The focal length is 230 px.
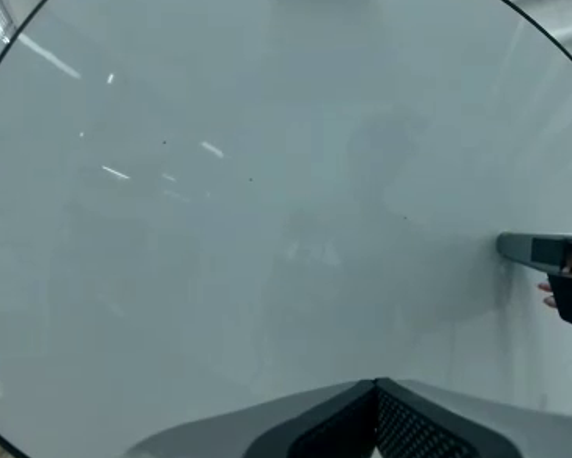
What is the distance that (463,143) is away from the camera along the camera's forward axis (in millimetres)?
188

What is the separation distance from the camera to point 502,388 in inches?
5.81

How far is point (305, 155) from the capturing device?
189 mm

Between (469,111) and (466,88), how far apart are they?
3.4 cm

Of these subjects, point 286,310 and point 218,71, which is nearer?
point 286,310

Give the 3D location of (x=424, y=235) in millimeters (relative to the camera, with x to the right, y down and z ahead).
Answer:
(116, 3, 176)

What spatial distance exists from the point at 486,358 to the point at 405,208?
178 millimetres

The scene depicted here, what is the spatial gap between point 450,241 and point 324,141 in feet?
0.466

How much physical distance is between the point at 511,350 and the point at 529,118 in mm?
307

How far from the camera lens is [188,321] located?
0.574 feet

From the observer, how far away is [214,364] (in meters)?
0.170

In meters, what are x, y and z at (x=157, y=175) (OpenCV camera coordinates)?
(-0.104, -0.043, 0.191)

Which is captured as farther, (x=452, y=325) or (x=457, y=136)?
(x=457, y=136)

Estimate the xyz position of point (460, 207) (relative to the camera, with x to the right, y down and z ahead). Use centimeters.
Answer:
(15.8, -2.5, 17.8)

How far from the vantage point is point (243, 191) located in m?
0.187

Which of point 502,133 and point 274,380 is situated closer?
point 274,380

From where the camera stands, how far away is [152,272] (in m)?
0.181

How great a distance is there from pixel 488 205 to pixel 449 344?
146 millimetres

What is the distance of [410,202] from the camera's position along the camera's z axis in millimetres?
181

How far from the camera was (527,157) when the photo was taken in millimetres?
184

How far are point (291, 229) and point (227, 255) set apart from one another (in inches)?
2.01
